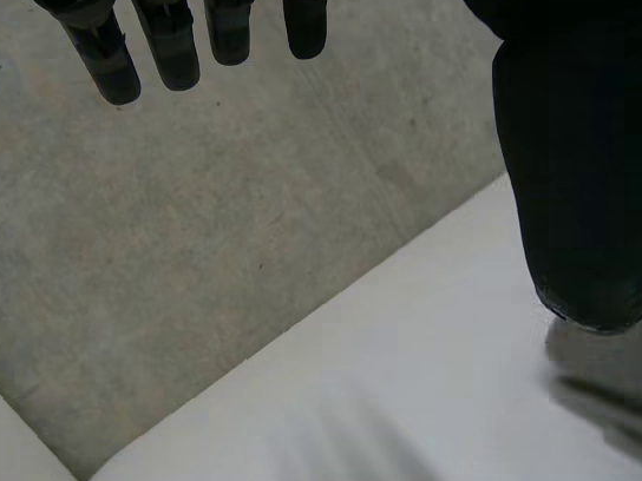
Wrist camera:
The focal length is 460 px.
Input: ok so the spot at pixel (x=98, y=420) and the spot at pixel (x=424, y=343), which one is further away from the camera in this shot
Output: When the spot at pixel (x=98, y=420) and the spot at pixel (x=424, y=343) are compared by camera distance, the farther is the spot at pixel (x=98, y=420).
Input: The spot at pixel (x=369, y=106) farther than the spot at pixel (x=25, y=270) by?
Output: Along the optical axis, the spot at pixel (x=369, y=106) lies beyond the spot at pixel (x=25, y=270) by 9.8 cm.
Input: The spot at pixel (x=164, y=183) is how far from the camera?
Output: The camera sees the spot at pixel (x=164, y=183) at a depth of 61.2 cm.
Input: Estimate the distance between the camera and the spot at pixel (x=44, y=25).
Output: Measured from the camera, the spot at pixel (x=44, y=25) is 55.8 cm away.
Input: Is the camera more than 110 cm away from the spot at pixel (x=47, y=322)? True or false?
Output: false
